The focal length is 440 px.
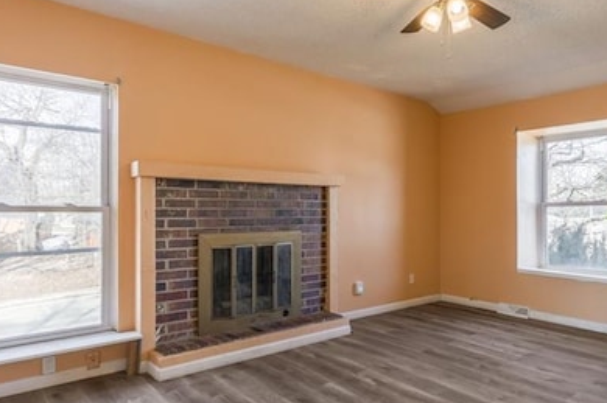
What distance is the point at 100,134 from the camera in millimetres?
3590

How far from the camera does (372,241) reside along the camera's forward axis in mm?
4921

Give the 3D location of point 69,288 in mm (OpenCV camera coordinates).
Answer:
(-1607, 623, 3417)

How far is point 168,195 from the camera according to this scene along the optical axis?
12.0 ft

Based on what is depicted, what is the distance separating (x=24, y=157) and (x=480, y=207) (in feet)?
14.1

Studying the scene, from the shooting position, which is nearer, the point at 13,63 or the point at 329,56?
the point at 13,63

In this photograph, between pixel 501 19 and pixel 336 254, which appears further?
pixel 336 254

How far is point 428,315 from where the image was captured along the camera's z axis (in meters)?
4.73

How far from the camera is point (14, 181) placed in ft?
10.8

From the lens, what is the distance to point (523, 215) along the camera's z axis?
457cm

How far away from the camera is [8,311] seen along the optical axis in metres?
3.22

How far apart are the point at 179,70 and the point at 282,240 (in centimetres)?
166

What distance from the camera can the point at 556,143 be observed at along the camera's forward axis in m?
4.51

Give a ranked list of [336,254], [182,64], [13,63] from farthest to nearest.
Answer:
[336,254]
[182,64]
[13,63]

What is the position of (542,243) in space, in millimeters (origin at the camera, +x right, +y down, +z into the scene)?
(2714, 476, 4591)

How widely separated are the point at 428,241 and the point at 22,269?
405cm

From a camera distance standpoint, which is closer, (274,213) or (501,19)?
(501,19)

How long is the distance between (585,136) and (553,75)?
0.77 meters

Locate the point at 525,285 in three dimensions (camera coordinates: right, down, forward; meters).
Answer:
(2.44, 0.92, 4.46)

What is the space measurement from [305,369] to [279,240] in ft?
4.13

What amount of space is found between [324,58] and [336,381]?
109 inches

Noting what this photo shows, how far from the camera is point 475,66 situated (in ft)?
13.2

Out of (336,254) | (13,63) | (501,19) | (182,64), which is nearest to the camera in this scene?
(501,19)
